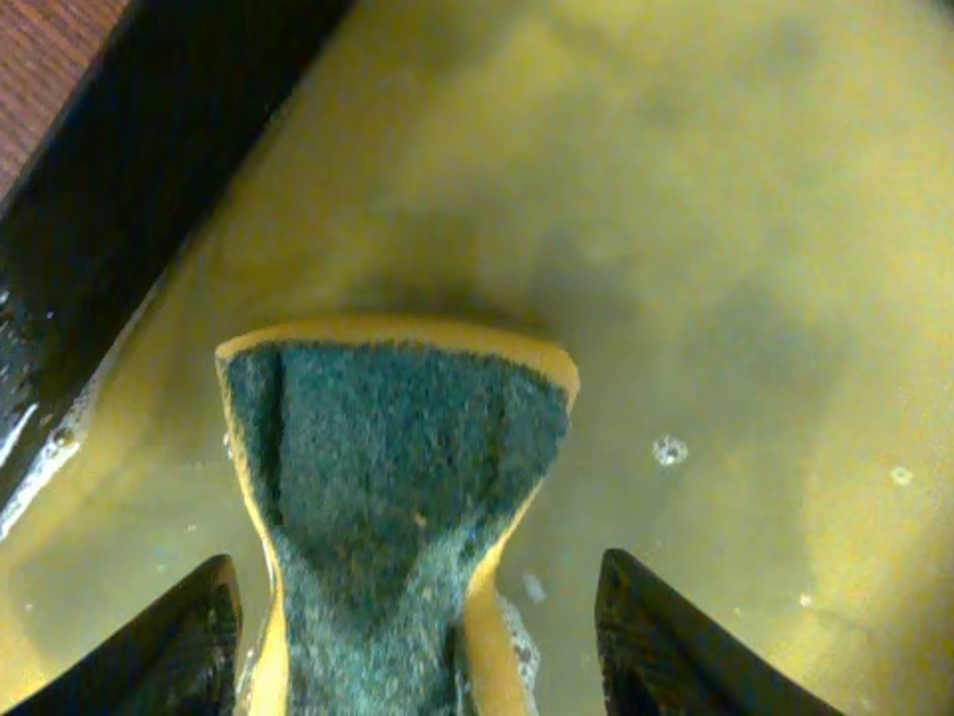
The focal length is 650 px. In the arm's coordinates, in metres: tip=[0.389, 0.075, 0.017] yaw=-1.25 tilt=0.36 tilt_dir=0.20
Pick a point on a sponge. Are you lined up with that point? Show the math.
Sponge: pixel (396, 414)
Where the gripper would land: (416, 588)
Error right in the picture ≈ -0.003 m
Error up in the picture ≈ 0.027 m
Picture right, in the arm's axes = (cos(yaw), sin(yaw)) = (cos(-1.25), sin(-1.25)) = (0.315, -0.949)
Picture up, in the arm's axes = (-sin(yaw), cos(yaw)) = (0.949, 0.315)
Move = error right × picture right + error up × picture up = -0.003 × (0.315, -0.949) + 0.027 × (0.949, 0.315) = (0.025, 0.011) m
Goal = tip + move = (0.389, 0.075) + (0.025, 0.011) = (0.414, 0.086) m
Distance to move = √(0.025² + 0.011²) = 0.027 m
Lined up (within 0.02 m)? 0.027 ≥ 0.02, so no
